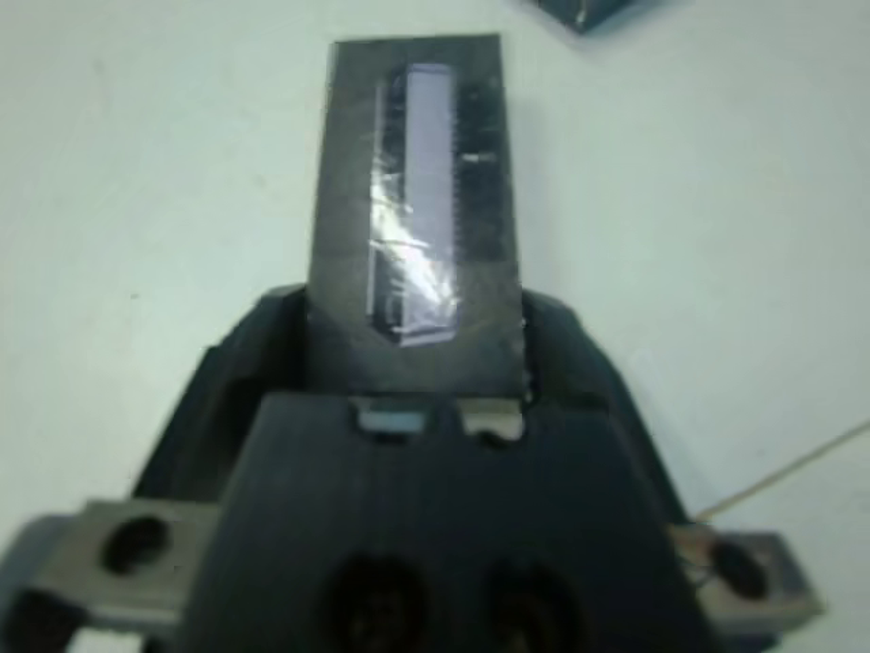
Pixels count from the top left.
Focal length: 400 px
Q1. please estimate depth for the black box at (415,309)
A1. 91mm

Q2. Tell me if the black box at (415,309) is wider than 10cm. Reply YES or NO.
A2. NO

